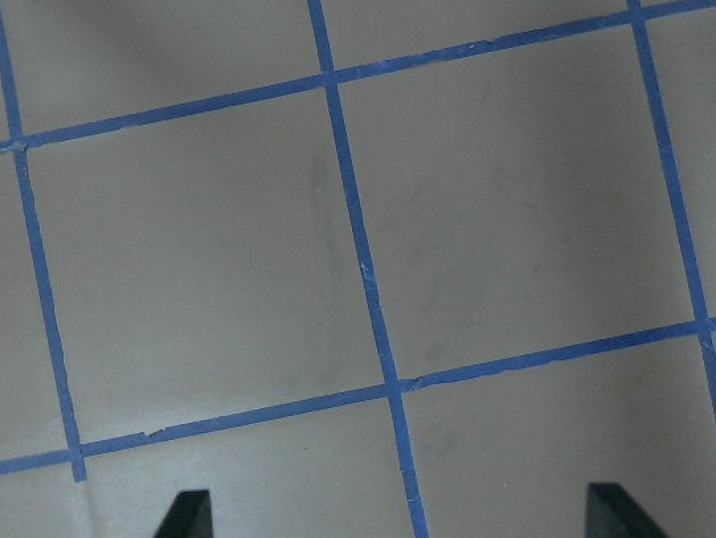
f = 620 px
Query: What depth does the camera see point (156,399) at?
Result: That's 46.4 cm.
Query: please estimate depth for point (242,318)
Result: That's 46.5 cm.
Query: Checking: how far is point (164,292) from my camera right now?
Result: Around 46.5 cm.
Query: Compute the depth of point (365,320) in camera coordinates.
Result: 46.5 cm, roughly.
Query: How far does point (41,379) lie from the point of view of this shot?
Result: Around 46.3 cm.
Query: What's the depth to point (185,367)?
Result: I'd say 46.4 cm.
